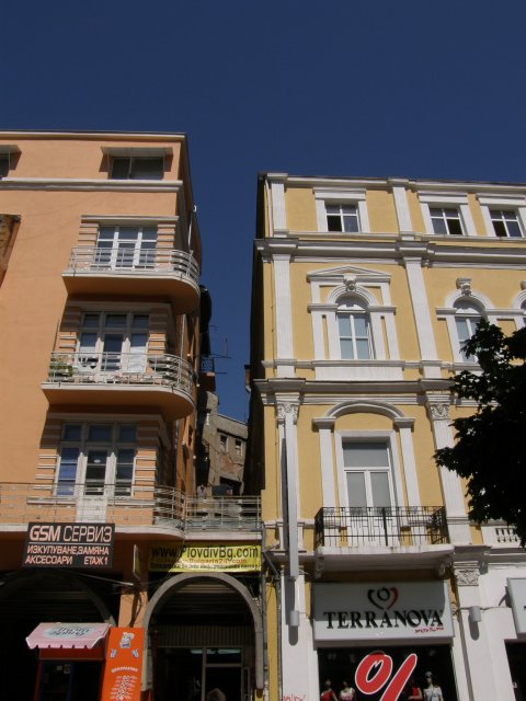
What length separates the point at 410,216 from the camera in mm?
21531

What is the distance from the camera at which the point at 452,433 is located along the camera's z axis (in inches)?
692

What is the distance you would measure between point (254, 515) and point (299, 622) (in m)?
3.57

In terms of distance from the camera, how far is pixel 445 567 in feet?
50.6

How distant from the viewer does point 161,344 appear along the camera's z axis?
17.9 metres

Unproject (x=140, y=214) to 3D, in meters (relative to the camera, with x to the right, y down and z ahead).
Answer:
(-4.18, -4.67, 20.14)

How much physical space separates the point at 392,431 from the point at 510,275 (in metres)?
7.66

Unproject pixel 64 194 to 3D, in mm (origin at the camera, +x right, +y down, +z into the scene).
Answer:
(-6964, -5467, 20594)

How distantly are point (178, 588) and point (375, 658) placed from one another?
5330 mm

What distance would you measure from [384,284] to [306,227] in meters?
3.57

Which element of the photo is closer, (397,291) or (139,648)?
(139,648)

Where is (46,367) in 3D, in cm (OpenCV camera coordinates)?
(-636, 50, 1728)

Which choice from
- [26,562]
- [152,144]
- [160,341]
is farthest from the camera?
[152,144]

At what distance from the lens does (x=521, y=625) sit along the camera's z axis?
14.9 m

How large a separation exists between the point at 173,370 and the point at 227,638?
805 centimetres

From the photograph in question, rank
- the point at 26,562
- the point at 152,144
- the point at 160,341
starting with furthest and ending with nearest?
the point at 152,144, the point at 160,341, the point at 26,562

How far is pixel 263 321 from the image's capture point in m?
20.3

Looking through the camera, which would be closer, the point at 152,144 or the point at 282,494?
the point at 282,494

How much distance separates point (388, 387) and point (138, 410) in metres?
7.51

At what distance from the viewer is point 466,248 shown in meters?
20.7

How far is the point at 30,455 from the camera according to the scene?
52.8ft

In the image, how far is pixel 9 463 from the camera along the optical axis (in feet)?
52.4

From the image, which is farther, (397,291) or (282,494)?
(397,291)
